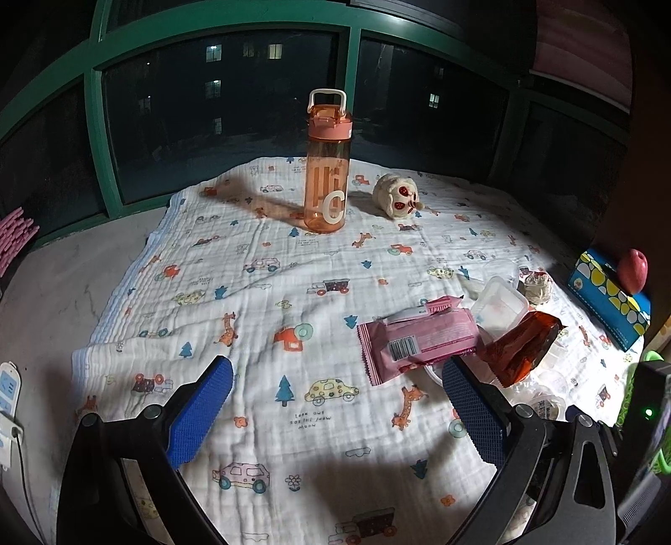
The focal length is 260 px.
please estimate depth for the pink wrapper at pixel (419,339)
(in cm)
25.0cm.
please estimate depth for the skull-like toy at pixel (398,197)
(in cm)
45.6cm.
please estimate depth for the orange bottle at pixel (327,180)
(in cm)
37.7cm.
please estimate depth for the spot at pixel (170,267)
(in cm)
34.8cm.
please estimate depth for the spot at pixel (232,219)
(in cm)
45.9cm.
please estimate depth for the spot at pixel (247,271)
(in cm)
35.4cm.
